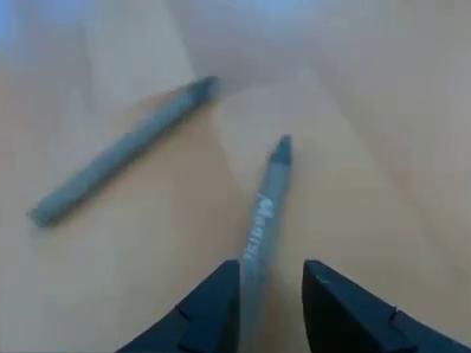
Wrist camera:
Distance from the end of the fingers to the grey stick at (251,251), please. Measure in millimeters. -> 11
